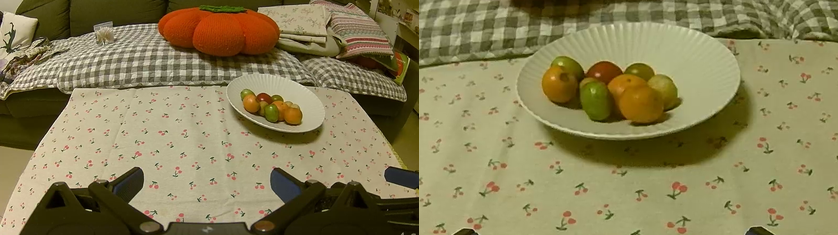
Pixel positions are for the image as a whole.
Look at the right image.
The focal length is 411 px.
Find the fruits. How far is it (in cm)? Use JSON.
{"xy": [607, 89], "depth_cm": 35.6}
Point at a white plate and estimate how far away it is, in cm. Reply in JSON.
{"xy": [701, 62], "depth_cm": 41.3}
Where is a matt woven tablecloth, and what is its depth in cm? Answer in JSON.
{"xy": [613, 194], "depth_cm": 31.4}
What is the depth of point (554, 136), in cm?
37.7
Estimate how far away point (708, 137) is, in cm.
35.8
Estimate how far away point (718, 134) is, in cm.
36.0
